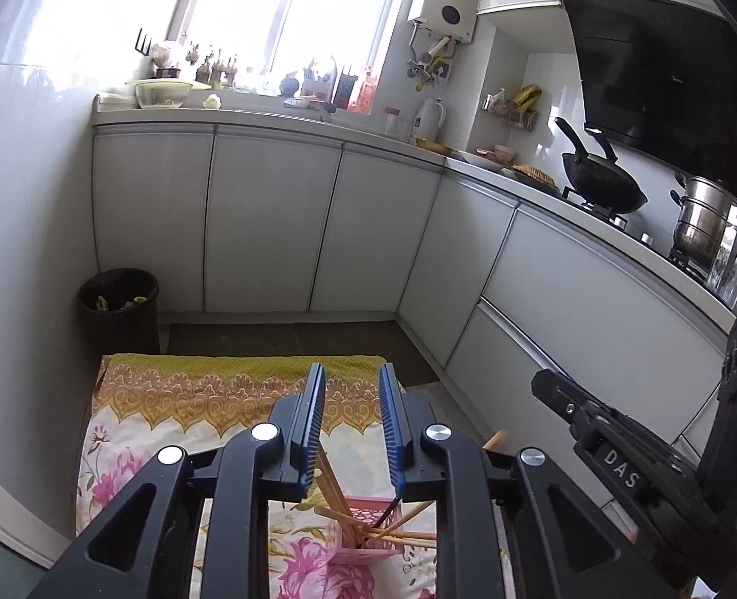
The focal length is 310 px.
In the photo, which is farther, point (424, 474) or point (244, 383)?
point (244, 383)

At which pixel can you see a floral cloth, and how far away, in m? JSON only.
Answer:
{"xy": [151, 421], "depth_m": 0.386}

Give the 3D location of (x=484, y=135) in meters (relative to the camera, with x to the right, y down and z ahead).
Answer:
(0.580, -0.802, 1.310)

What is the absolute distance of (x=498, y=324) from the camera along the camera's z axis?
0.879 meters

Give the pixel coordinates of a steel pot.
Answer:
(703,219)

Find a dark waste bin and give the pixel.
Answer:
(119,306)

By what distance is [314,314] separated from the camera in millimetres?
1234

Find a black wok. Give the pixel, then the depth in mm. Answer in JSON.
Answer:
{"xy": [602, 183], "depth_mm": 681}

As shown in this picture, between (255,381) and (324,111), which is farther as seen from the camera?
(324,111)

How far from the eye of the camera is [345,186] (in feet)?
3.223

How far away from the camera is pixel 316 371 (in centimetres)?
11.2

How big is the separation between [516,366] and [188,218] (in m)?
1.072

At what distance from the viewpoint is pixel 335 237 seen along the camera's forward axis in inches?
42.14

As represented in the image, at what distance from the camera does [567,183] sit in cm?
110.3

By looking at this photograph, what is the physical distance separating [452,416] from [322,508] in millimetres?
908

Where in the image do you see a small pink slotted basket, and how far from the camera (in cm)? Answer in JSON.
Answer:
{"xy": [369, 538], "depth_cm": 29.9}

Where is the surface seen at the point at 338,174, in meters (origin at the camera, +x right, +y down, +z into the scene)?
(-0.093, -0.403, 0.948)

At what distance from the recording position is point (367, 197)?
103.4 centimetres

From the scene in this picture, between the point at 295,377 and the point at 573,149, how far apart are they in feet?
4.659

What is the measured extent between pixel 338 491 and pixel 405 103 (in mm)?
1641

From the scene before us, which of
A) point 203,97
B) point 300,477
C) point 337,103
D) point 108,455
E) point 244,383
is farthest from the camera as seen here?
point 337,103

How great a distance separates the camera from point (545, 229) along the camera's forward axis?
28.43 inches
